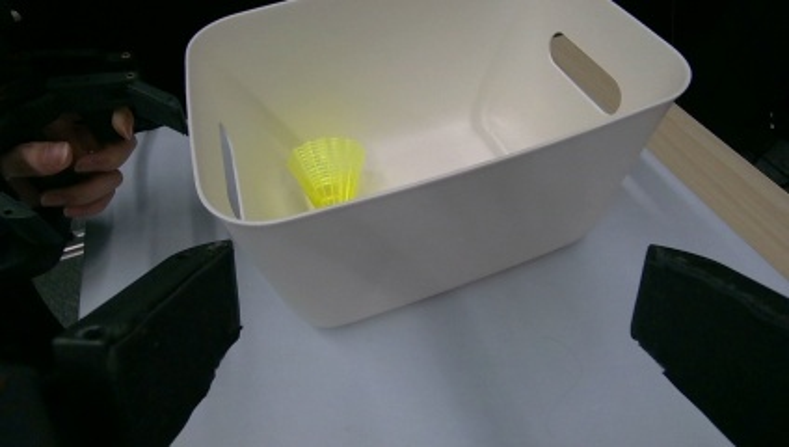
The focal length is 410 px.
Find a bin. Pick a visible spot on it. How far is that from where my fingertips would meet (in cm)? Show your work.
Where the fingertips would meet: at (425, 247), depth ≈ 11.2 cm
Bin: at (447, 215), depth ≈ 20.4 cm
Forward = object depth - fingertip depth = 20.4 - 11.2 = 9.2 cm
Right of the fingertips ≈ 1.8 cm
Down from the fingertips ≈ -1.1 cm
Distance = √(forward² + right² + down²) = √(9.2² + 1.8² + (-1.1)²) = 9.4 cm
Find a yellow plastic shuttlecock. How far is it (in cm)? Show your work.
Pixel: (328, 170)
Edges: (291, 173), (361, 173)
Apparent span = 361 - 291 = 70 px
Actual span ≈ 5.6 cm
Depth = focal length × actual span / apparent span = 410 × 5.6 / 70 = 32.8 cm
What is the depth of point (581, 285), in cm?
30.0
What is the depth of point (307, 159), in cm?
31.7
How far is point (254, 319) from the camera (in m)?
0.301
